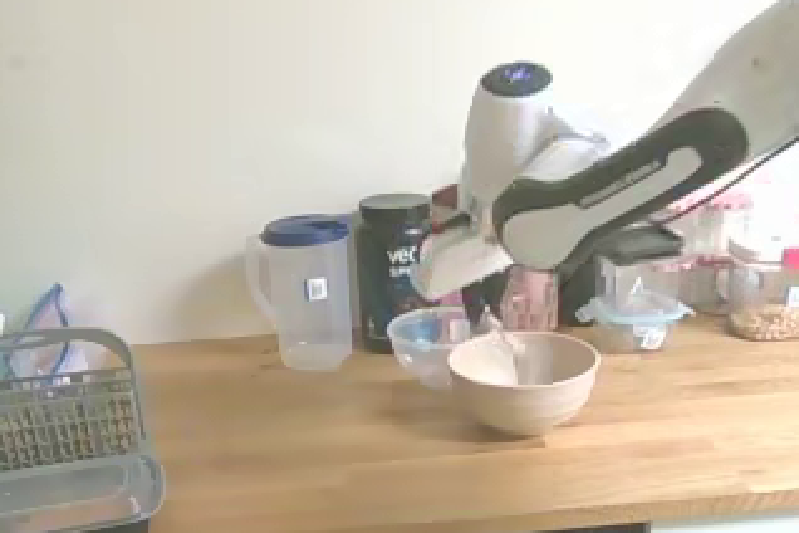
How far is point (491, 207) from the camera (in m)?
1.010
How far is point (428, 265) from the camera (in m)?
1.047
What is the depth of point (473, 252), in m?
1.073
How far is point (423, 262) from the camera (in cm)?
105.2
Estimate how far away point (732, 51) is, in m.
0.789
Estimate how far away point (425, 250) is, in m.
1.040
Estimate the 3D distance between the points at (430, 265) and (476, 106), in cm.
17.5
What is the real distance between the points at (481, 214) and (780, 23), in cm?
35.0
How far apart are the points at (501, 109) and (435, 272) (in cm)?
19.6
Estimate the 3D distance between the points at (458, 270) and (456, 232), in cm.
4.6
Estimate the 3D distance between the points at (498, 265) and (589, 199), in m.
0.264
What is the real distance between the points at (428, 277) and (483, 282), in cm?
10.4
